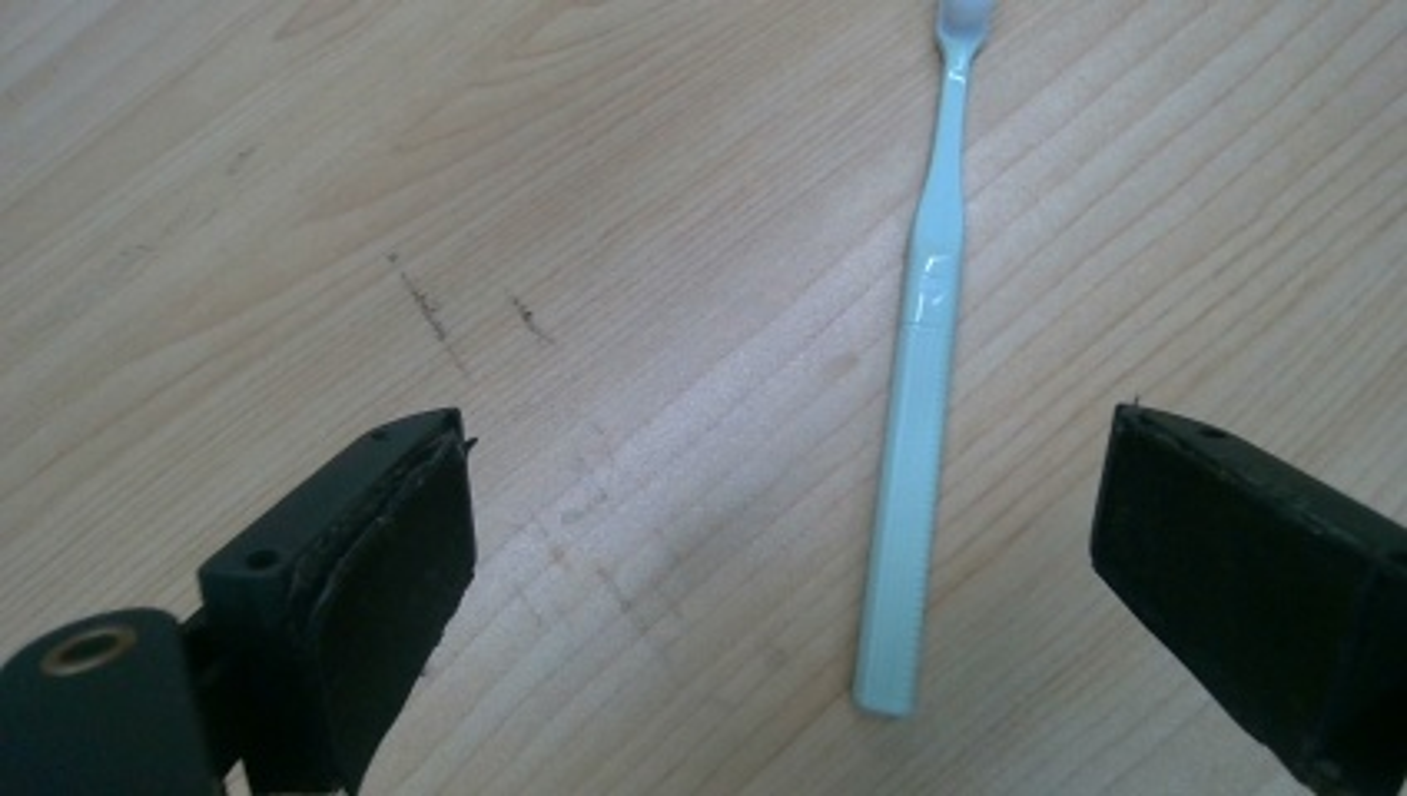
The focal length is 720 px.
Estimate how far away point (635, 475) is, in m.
0.17
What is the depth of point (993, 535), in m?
0.16
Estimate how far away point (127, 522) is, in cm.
18.6
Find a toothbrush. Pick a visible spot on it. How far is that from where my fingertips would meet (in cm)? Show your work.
Where the fingertips would meet: at (769, 439), depth ≈ 11.2 cm
Toothbrush: at (907, 505), depth ≈ 15.6 cm
Ahead = object depth − fingertip depth = 15.6 − 11.2 = 4.4 cm
Right of the fingertips ≈ 3.4 cm
Down from the fingertips ≈ 1.7 cm
Distance = √(ahead² + right² + down²) = √(4.4² + 3.4² + 1.7²) = 5.8 cm
